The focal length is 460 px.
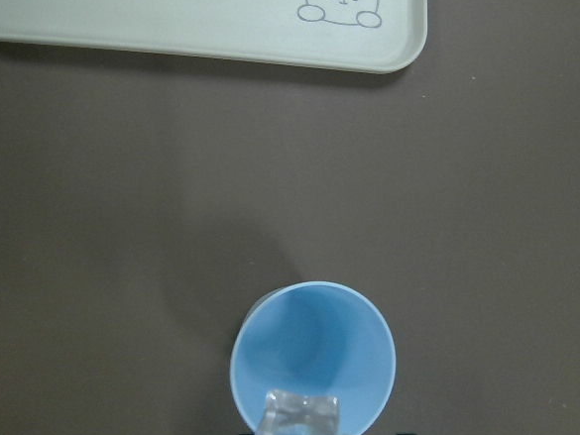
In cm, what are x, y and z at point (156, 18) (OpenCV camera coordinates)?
(-8.4, -12.6, 29.0)

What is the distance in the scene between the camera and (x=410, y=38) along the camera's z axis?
31.9 cm

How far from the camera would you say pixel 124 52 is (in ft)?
0.94

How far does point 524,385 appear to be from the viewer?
31.7cm

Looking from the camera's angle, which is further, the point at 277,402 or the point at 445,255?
the point at 445,255

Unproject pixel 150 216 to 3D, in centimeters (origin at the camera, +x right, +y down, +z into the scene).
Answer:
(-8.5, -0.1, 28.2)

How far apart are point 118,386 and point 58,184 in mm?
124

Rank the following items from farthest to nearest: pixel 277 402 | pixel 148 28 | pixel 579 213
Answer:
pixel 579 213 → pixel 148 28 → pixel 277 402

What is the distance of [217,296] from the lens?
11.23 inches

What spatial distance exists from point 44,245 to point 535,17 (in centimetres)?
37.6

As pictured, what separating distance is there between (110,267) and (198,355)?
7.5cm

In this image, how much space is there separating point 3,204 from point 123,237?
2.74 inches

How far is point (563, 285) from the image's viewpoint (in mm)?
329

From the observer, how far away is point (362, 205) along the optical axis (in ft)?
1.01

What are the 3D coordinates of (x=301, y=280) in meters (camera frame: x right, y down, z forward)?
(0.008, 0.041, 0.296)

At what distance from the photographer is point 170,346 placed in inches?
10.95

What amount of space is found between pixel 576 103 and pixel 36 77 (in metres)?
0.38

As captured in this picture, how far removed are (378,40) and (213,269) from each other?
191 mm

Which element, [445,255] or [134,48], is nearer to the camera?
[134,48]

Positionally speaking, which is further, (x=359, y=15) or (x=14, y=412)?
(x=359, y=15)

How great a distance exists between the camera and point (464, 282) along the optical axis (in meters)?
0.32

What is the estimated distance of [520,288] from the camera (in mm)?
322

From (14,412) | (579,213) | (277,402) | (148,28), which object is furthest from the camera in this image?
(579,213)
